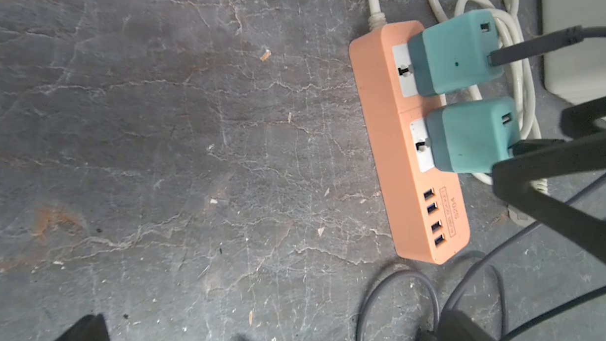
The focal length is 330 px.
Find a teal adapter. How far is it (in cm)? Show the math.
Location: (449, 51)
Opposite edges: (445, 21), (466, 87)
Apparent size = √((466 - 445)² + (87 - 21)²) = 69 px
Actual size ≈ 4.1 cm
Depth = focal length × actual size / apparent size = 330 × 4.1 / 69 = 19.6 cm
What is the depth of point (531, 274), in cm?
34.5
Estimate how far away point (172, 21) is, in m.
0.180
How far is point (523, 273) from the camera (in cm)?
33.7
